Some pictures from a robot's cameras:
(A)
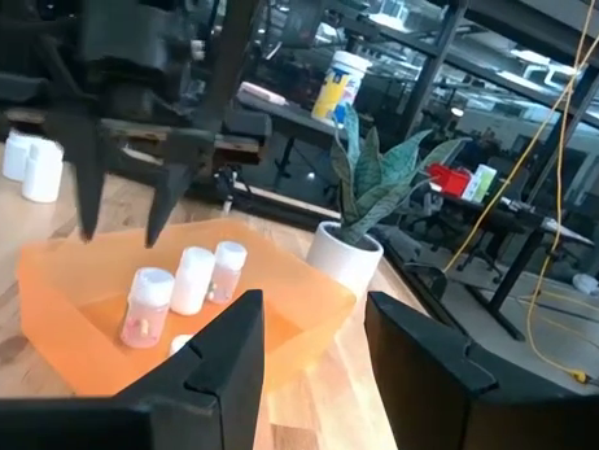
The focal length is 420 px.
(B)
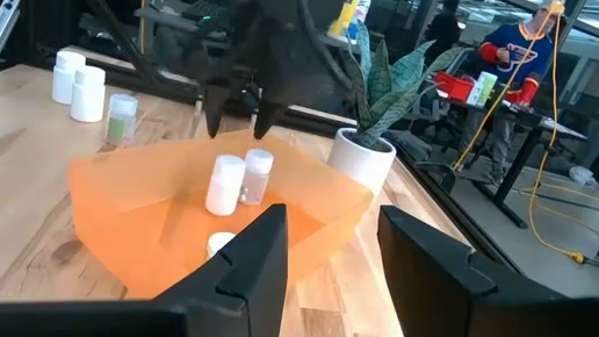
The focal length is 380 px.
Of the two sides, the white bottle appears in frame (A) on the left.
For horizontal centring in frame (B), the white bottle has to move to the right.
